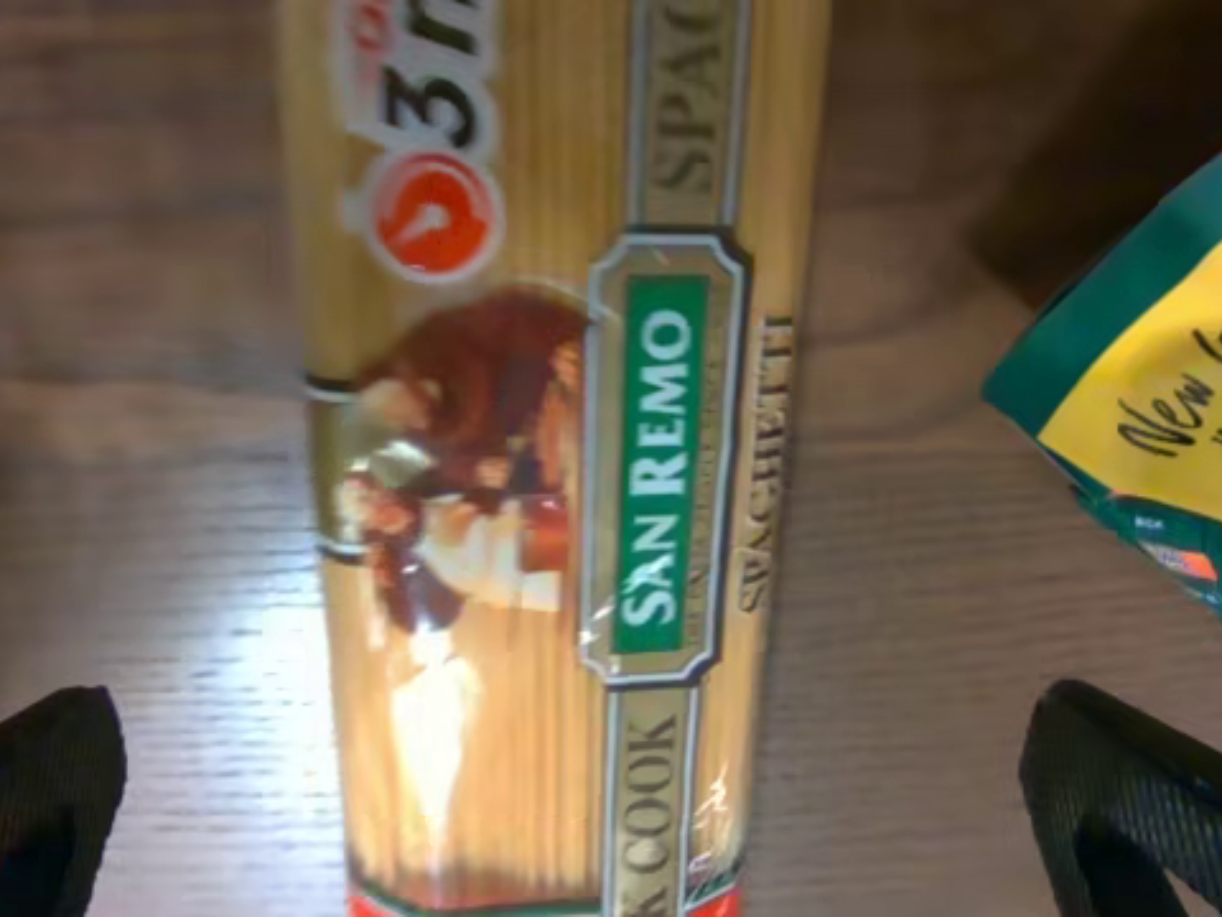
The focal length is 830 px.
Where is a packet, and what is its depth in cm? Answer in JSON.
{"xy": [551, 151], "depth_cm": 12.1}
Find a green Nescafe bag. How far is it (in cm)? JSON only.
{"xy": [1202, 380], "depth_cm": 13.0}
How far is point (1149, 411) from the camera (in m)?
0.130
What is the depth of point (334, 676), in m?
0.156
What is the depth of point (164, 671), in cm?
8.5
